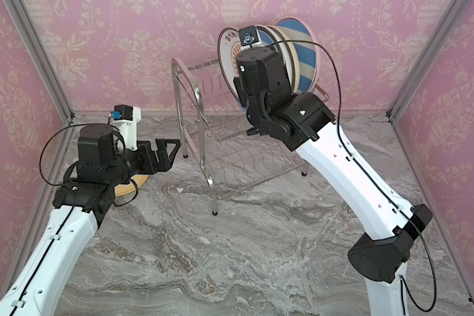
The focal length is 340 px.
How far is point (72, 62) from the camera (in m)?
1.107
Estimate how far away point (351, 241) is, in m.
0.927
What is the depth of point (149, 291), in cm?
84.9
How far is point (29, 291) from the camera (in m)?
0.433
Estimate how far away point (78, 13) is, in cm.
98.0
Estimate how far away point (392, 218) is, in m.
0.478
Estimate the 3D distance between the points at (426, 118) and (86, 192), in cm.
105.7
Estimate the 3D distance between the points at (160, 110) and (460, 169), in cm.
96.8
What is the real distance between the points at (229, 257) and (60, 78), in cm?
80.9
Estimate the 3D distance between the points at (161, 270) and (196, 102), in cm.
45.4
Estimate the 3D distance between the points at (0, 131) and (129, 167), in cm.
47.2
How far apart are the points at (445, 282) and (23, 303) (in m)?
0.941
